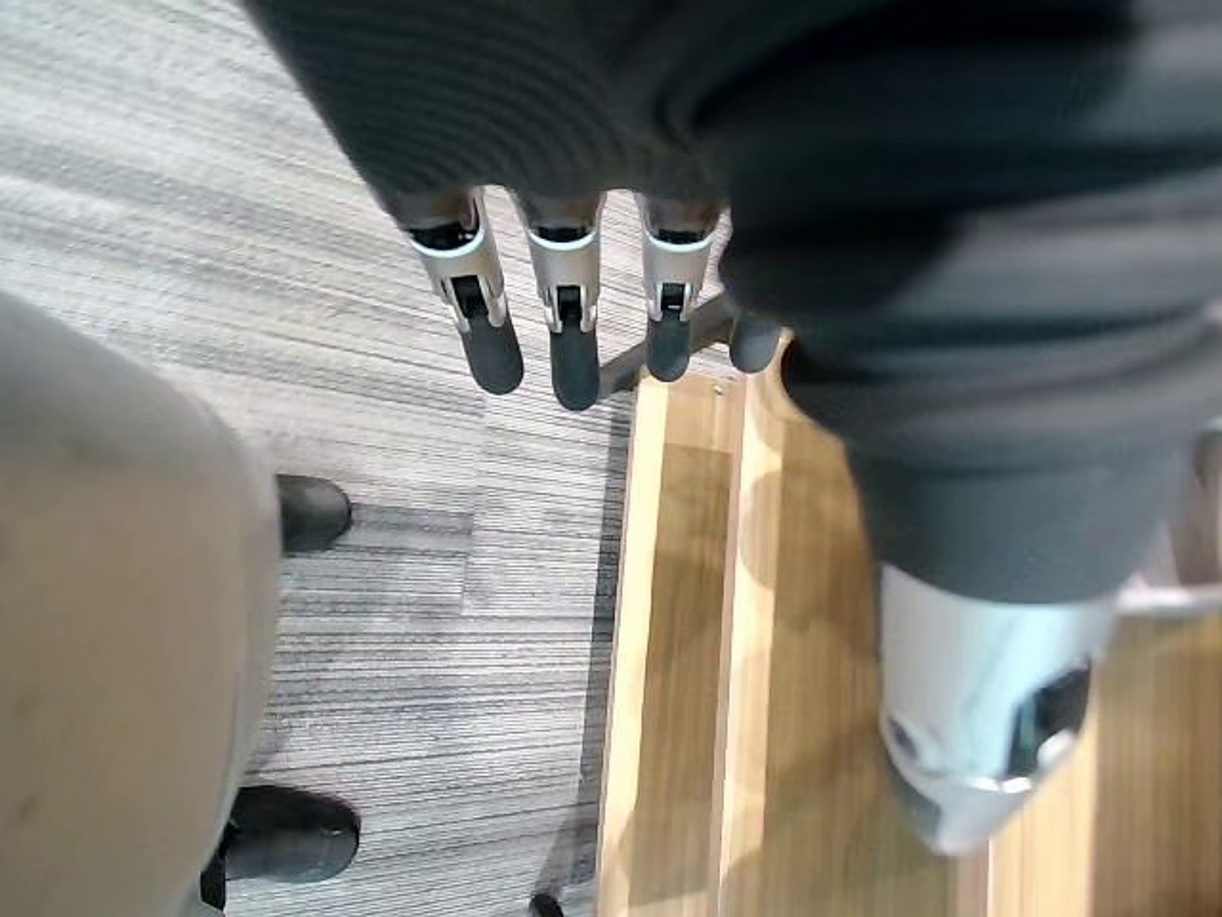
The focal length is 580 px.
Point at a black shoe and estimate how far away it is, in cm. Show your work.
Pixel: (316, 511)
Endpoints: (312, 479), (318, 551)
Size in pixels = sqrt((318 - 312)**2 + (551 - 479)**2) = 72 px
Real size ~ 6.2 cm
Distance from the camera = focal length * real size / size in pixels = 580 * 6.2 / 72 = 49.9 cm
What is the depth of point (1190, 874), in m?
0.258
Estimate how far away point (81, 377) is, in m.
0.167
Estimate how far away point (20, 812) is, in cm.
12.4
